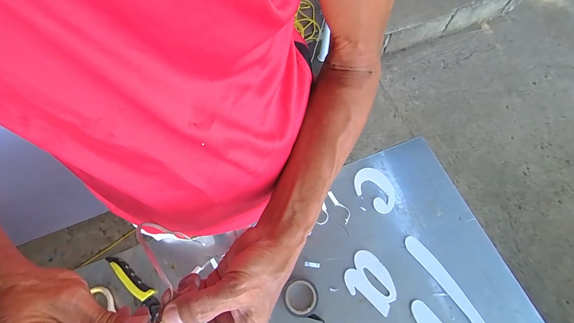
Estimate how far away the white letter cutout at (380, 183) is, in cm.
51.1
